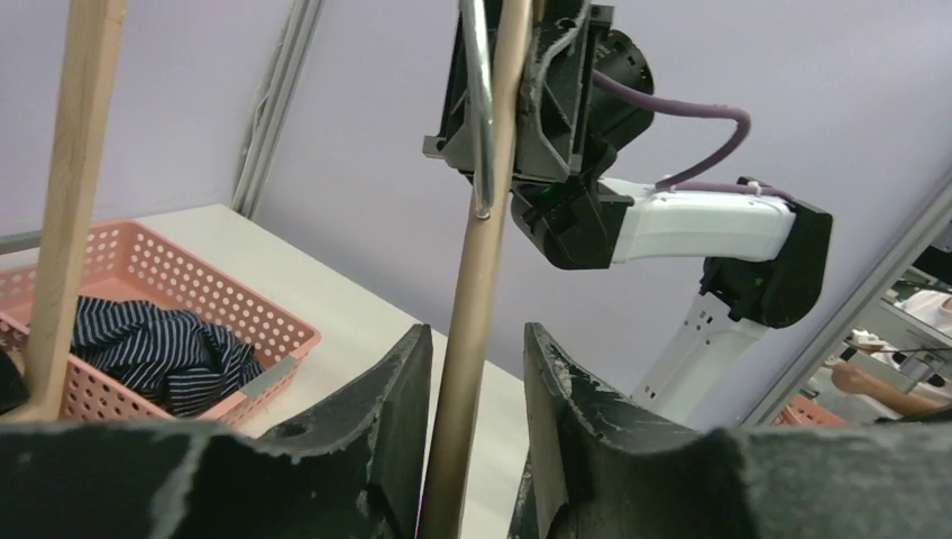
Input: teleop check: sideways distance from claw to the navy striped underwear at column 157, row 348? Reply in plain English.
Output: Just about 29.2 cm left.
Input: How far should the end effector advance along its axis to be level with the navy striped underwear at column 157, row 348? Reply in plain English.
Output: 14.3 cm along the approach axis.
Input: For this frame, decide whether the end effector is aligned with the bar at column 477, row 281 to within 5 cm. Write 1 for yes and 0 for no.
Output: 1
